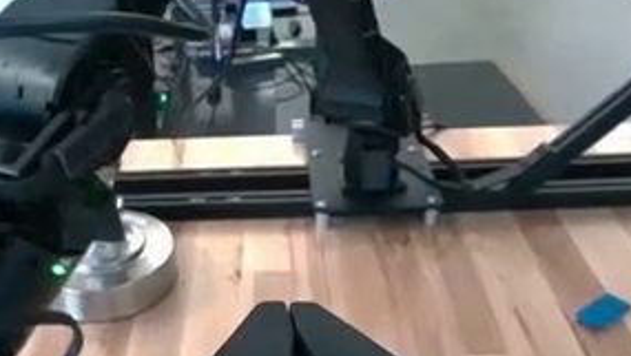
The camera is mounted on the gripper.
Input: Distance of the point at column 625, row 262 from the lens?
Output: approximately 66.8 cm
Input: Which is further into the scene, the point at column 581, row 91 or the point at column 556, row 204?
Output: the point at column 581, row 91
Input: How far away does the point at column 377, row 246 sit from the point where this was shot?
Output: approximately 68.8 cm
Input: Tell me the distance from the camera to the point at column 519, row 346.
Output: approximately 57.1 cm
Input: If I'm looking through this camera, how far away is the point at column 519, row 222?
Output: approximately 72.3 cm
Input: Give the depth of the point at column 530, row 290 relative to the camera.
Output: approximately 63.2 cm
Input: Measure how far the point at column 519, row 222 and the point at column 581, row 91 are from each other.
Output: approximately 244.8 cm
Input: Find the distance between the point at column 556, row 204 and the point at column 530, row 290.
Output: approximately 14.2 cm
